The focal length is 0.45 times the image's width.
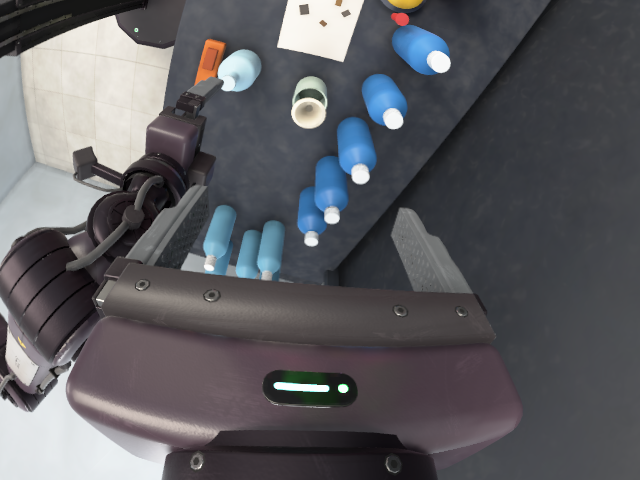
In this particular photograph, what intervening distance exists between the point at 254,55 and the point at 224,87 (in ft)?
0.392

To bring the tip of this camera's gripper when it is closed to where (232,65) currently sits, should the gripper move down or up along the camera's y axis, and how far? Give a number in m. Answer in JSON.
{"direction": "up", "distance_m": 0.305}

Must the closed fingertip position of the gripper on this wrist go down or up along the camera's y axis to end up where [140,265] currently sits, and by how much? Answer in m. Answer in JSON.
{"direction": "down", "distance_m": 0.024}

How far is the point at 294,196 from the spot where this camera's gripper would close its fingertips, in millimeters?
648

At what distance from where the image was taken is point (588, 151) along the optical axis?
29.9cm

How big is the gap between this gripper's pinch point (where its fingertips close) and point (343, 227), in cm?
73.6

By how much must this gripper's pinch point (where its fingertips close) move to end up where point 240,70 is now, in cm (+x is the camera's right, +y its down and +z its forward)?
(-13.7, -29.6, 28.5)

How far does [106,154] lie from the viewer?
1512mm

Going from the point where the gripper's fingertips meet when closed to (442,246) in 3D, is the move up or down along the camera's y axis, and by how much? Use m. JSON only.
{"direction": "down", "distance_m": 0.020}

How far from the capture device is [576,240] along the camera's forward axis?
0.307 metres

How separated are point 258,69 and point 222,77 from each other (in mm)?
105

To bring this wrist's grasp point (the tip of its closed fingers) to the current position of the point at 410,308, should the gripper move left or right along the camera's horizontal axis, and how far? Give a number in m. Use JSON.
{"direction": "right", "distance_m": 0.035}

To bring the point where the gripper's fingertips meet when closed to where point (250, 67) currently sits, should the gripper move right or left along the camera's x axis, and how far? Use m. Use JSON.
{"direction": "left", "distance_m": 0.120}

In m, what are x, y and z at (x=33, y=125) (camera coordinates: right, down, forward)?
(-2.126, -0.850, 1.219)

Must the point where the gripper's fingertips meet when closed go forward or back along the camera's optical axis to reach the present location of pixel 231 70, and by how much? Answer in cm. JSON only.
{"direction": "forward", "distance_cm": 28.1}

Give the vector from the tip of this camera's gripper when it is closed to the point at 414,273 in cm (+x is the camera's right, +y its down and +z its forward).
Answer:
(5.6, 3.3, -2.8)

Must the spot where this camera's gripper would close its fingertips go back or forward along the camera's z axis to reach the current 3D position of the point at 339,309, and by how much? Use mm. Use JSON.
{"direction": "back", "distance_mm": 91}

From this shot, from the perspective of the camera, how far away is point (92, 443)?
81.1 cm

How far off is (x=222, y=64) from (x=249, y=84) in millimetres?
68

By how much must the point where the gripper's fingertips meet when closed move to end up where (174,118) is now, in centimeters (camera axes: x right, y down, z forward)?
(-13.1, -10.0, 7.1)
